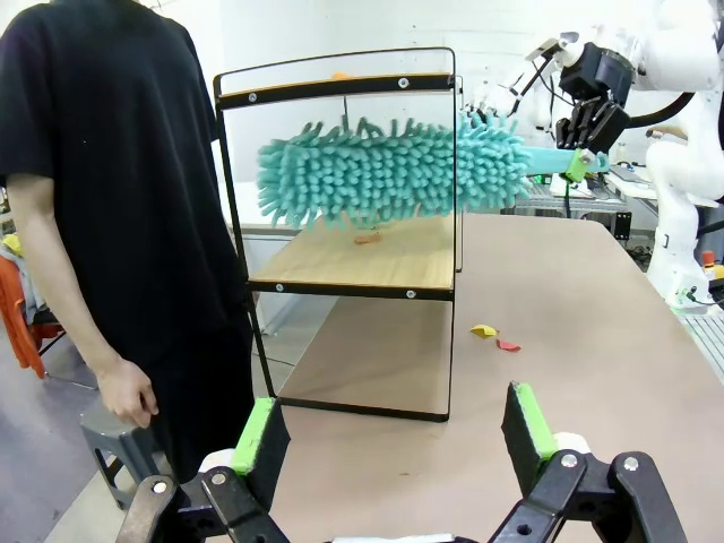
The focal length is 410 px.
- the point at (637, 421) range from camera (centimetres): 37.8
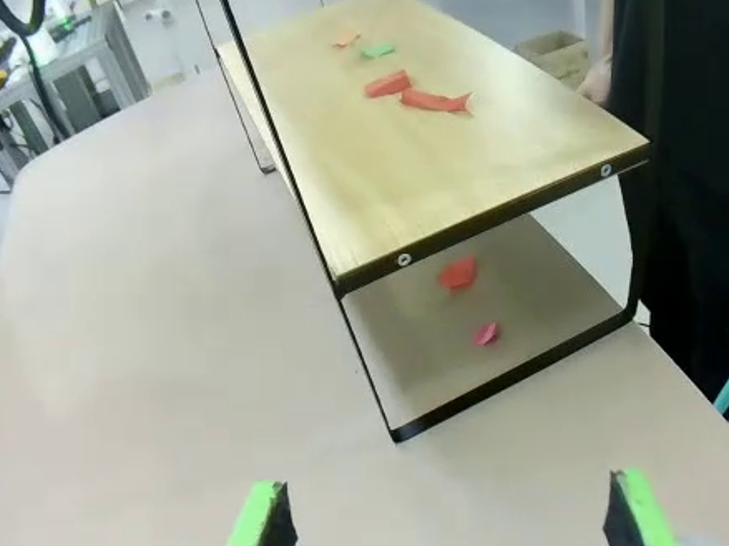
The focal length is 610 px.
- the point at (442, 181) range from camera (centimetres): 33.0
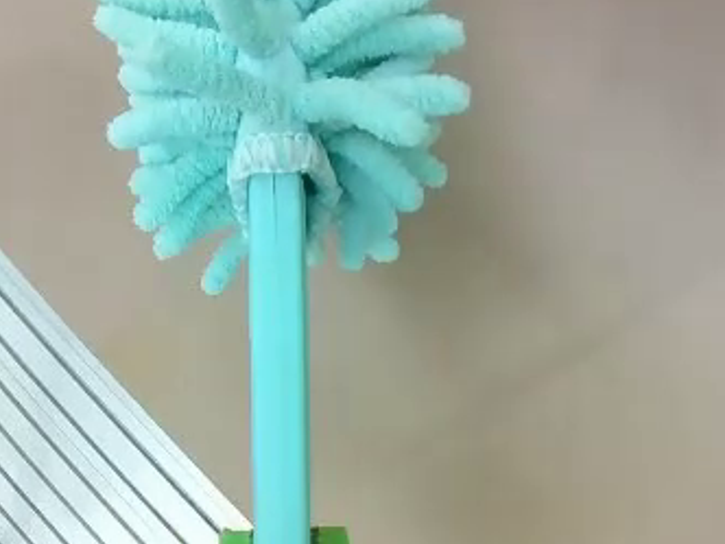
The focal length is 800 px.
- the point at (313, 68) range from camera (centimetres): 13.6
